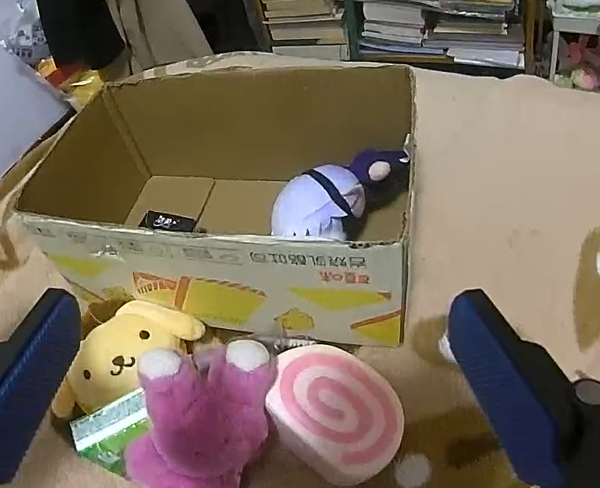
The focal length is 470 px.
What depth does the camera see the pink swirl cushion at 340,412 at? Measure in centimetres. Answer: 22.4 centimetres
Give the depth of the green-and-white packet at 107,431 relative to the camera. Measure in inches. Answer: 9.2 inches
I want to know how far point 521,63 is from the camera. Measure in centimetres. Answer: 97.8 centimetres
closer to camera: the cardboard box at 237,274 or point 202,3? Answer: the cardboard box at 237,274
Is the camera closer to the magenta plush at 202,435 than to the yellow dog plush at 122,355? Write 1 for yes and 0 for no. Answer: 1
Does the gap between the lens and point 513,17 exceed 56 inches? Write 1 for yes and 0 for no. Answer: 0
